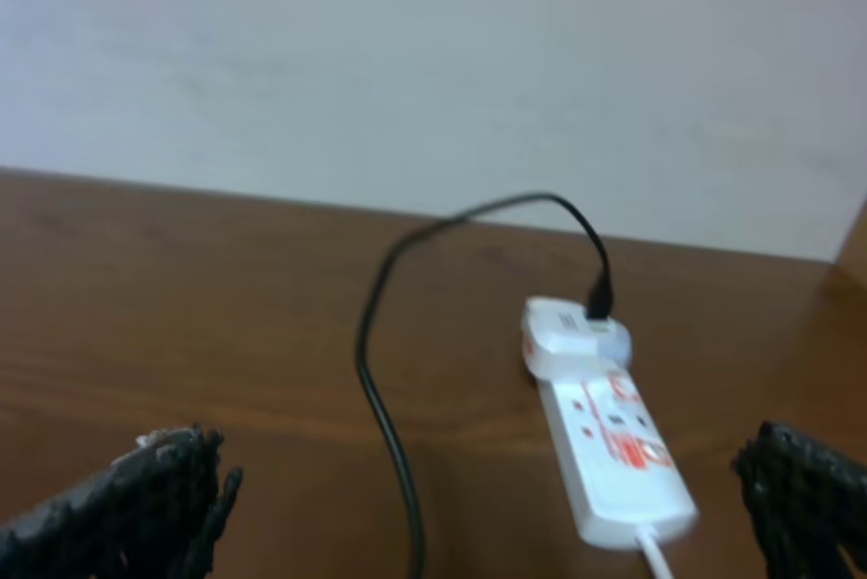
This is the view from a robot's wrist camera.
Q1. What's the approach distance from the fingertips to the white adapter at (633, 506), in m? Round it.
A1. 0.13

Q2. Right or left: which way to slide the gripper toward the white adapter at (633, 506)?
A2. right

